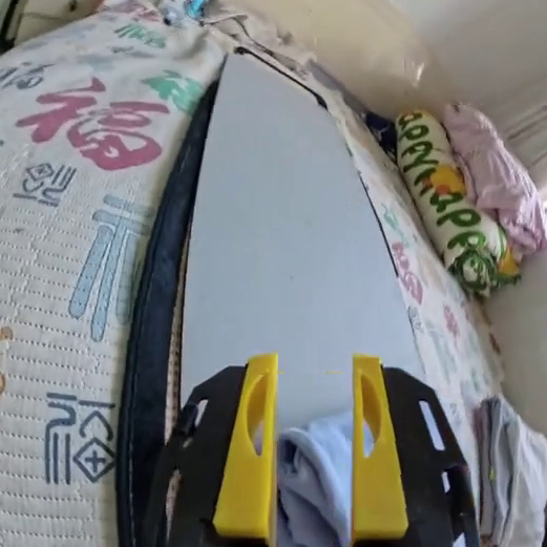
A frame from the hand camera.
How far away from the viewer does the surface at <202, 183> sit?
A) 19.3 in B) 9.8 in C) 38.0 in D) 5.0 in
A
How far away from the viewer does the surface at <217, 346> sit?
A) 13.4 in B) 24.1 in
A
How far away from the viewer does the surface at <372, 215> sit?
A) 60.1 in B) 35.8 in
B
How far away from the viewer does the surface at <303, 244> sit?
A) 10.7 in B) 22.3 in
B
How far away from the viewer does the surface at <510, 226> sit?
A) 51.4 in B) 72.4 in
A
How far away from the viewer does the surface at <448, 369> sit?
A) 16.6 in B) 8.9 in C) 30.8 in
C
